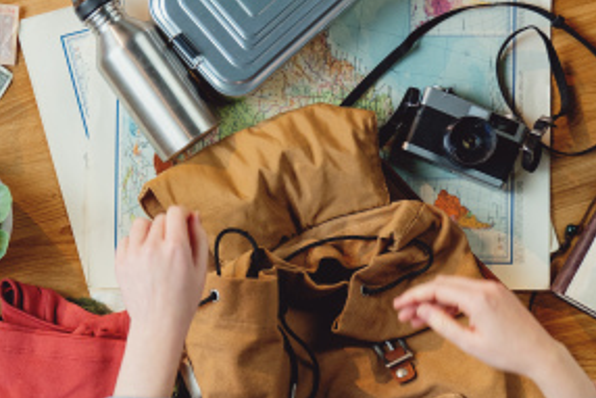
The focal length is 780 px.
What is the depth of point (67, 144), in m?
1.15
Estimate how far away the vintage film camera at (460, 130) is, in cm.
112.1
